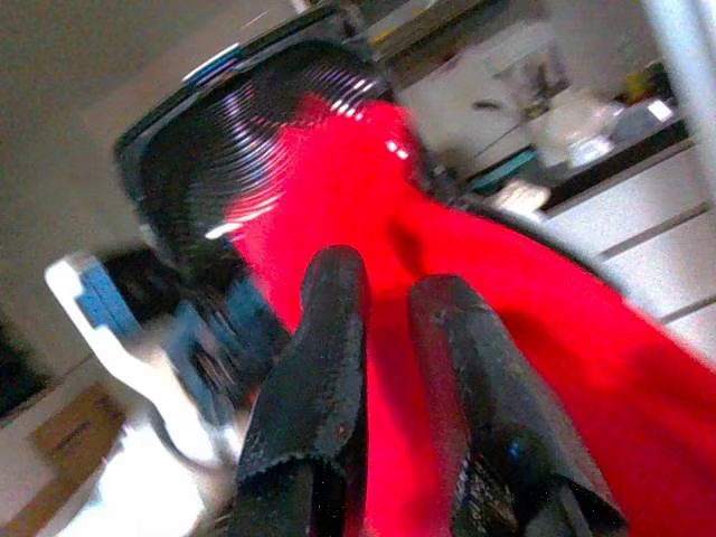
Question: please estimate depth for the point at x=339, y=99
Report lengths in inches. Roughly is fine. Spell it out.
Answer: Twenty-nine inches.

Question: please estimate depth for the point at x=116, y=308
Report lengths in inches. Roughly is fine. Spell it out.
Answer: Eight inches.

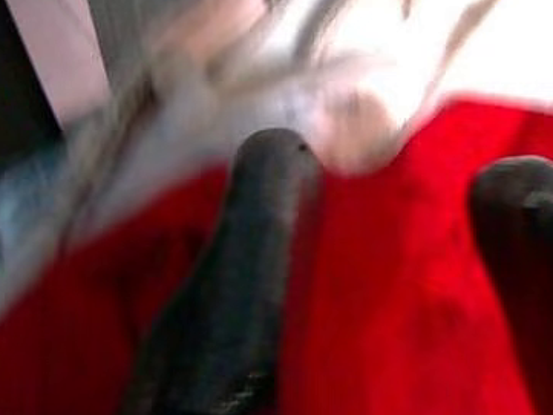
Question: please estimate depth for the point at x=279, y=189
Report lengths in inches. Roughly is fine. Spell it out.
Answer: Three inches.

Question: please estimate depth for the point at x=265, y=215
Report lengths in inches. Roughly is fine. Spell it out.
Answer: Three inches.

